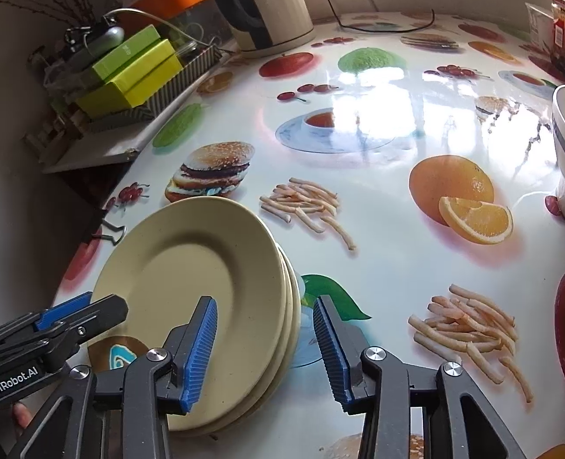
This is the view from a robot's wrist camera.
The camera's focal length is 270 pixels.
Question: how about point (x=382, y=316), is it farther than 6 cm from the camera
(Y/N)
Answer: Y

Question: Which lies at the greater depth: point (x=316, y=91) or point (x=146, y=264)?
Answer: point (x=316, y=91)

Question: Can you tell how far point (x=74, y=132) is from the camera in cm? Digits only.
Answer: 57.2

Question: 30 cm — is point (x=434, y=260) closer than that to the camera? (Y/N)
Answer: Y

